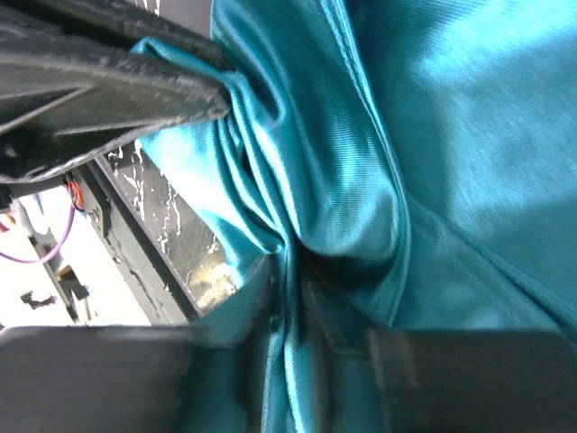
### How far apart sideways are the gripper tips and the napkin at pixel (433, 135), and in what direction, in m? Answer in JSON. Positive means left.
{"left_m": -0.039}

